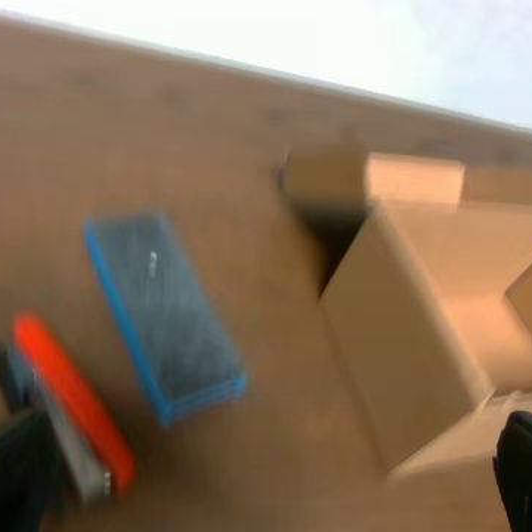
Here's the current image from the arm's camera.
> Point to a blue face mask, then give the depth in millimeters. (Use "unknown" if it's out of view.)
unknown
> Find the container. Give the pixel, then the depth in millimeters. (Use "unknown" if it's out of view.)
(389, 355), 287 mm
